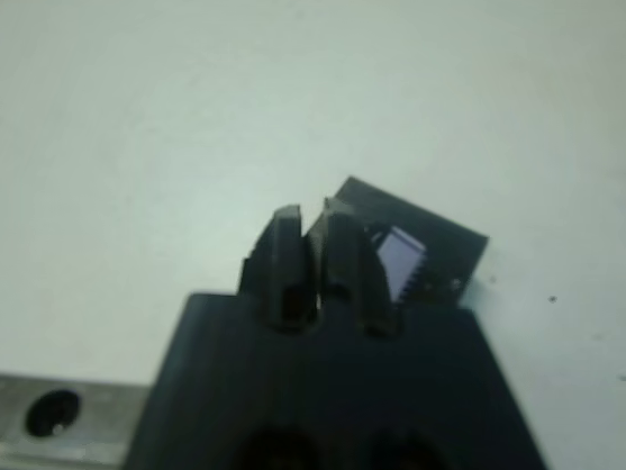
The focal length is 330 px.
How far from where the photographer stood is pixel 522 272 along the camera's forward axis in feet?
0.371

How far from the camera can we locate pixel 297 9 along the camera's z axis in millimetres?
196

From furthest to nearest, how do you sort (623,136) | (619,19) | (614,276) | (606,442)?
1. (619,19)
2. (623,136)
3. (614,276)
4. (606,442)

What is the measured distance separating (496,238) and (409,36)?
0.121m

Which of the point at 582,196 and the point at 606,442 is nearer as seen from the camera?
the point at 606,442

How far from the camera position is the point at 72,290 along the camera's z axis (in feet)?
0.401

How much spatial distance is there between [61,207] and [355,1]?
19.0 cm

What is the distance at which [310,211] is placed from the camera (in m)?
0.131

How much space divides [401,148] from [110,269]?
126mm

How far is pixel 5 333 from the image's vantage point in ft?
0.381

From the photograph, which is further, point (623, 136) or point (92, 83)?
point (92, 83)

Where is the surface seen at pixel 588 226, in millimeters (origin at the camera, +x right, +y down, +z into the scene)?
(99, -3, 119)

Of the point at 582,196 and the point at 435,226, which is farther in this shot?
the point at 582,196

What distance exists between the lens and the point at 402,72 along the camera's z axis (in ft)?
0.538

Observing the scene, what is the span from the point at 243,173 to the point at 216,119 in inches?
1.45

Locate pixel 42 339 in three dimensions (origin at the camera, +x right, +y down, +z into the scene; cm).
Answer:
(-9.5, 3.7, 11.4)

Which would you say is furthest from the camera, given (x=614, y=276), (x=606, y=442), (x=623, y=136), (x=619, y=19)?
(x=619, y=19)

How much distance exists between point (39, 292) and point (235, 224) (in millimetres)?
77

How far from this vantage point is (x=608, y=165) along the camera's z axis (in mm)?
130

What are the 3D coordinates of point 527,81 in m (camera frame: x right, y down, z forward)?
(0.100, -0.071, 0.155)

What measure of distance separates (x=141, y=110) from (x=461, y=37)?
6.59 inches

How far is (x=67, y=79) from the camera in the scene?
0.182 meters

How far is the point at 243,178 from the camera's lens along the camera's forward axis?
0.463 ft
